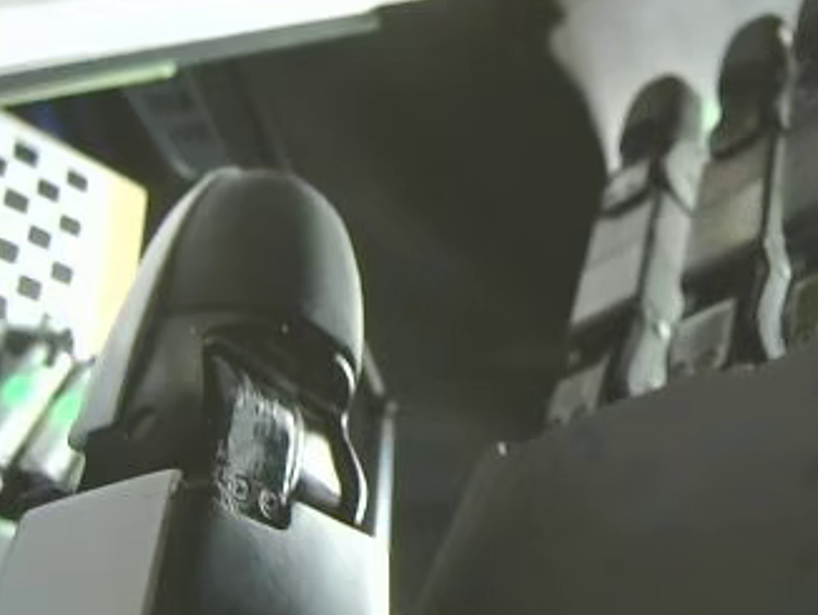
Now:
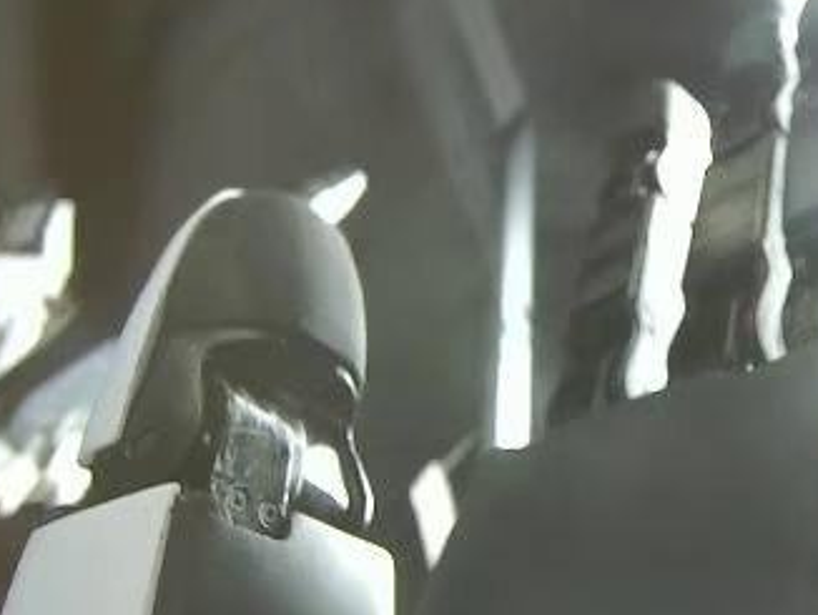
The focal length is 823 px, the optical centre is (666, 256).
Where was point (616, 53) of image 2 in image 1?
[486, 320]
